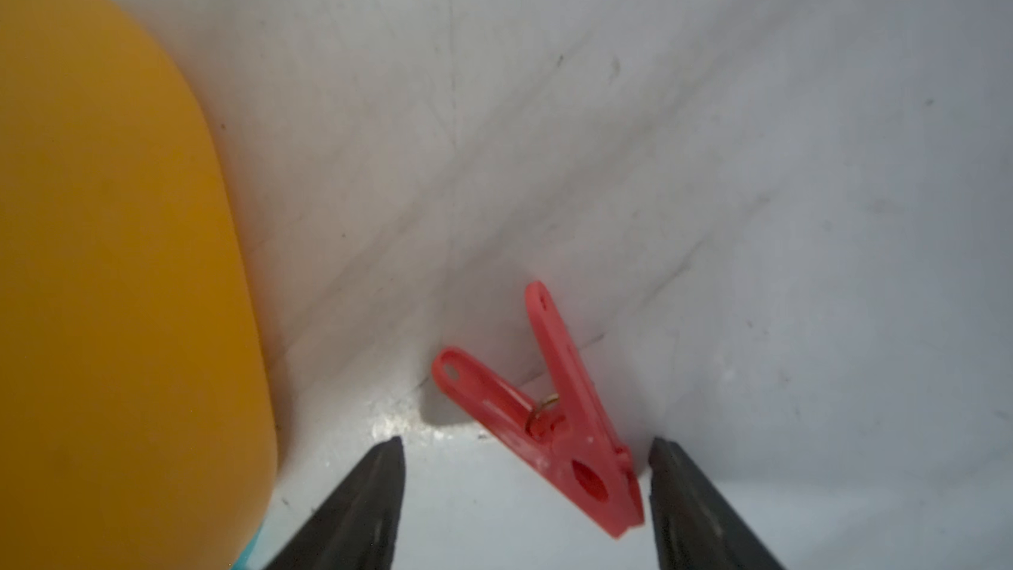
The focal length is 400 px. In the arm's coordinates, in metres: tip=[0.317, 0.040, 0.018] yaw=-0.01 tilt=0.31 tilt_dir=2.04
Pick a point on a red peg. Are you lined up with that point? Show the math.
Red peg: pixel (563, 429)
Where the gripper would land: (532, 465)
Offset right in the picture ≈ 0.007 m
Offset up in the picture ≈ 0.010 m
Picture right, in the arm's axes = (cos(yaw), sin(yaw)) = (cos(-0.01), sin(-0.01)) = (1.000, -0.010)
Picture up, in the arm's axes = (-sin(yaw), cos(yaw)) = (0.010, 1.000)
Move = offset right · picture right + offset up · picture up = 0.007 · (1.000, -0.010) + 0.010 · (0.010, 1.000) = (0.007, 0.010) m
Goal = tip + move = (0.317, 0.040) + (0.007, 0.010) = (0.324, 0.050) m
Length of the move = √(0.007² + 0.010²) = 0.012 m
Lined up (within 0.02 m)? 0.012 < 0.02, so yes
